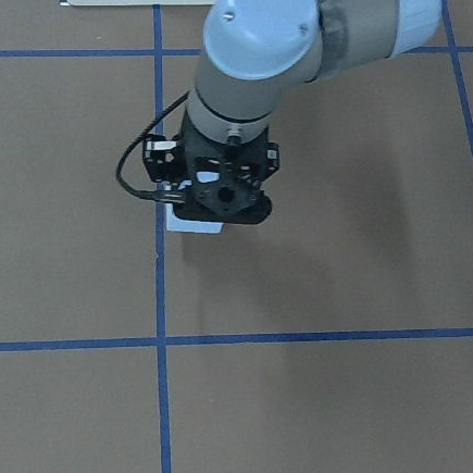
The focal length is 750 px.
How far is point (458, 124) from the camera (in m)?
0.974
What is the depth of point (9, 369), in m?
0.813
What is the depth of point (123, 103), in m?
0.964
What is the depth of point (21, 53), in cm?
98.4
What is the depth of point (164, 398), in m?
0.812
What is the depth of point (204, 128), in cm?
64.6
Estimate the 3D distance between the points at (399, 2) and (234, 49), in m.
0.145
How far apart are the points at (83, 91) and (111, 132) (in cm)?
7.0
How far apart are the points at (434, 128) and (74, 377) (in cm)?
54.9
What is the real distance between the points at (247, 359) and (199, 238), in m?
0.153
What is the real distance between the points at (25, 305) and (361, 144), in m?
0.461
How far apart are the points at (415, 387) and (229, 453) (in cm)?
21.9
